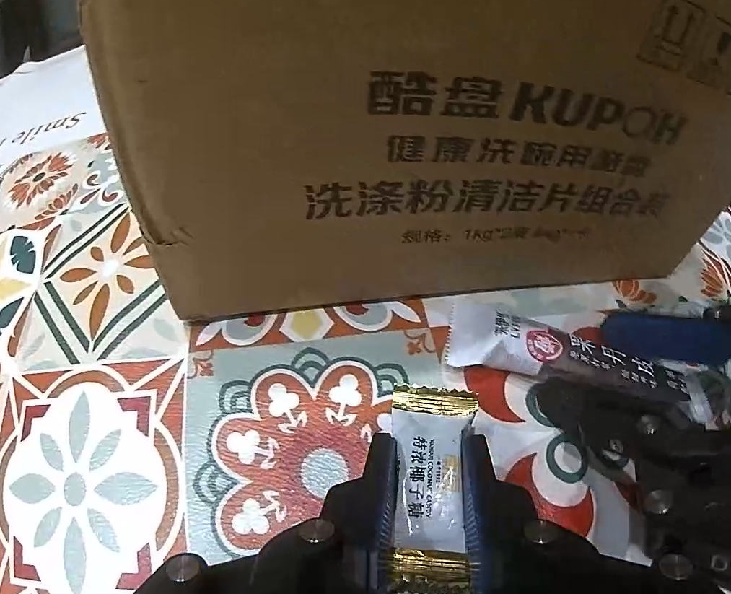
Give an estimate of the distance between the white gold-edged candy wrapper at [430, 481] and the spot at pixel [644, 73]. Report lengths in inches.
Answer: 5.3
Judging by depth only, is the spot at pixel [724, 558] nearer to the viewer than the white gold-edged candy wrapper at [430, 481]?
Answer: yep
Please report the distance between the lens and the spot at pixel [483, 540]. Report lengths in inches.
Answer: 2.9
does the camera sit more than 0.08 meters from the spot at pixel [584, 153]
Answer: yep
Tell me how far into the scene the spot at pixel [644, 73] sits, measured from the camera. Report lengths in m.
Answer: 0.098
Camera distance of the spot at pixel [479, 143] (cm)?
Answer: 11.7
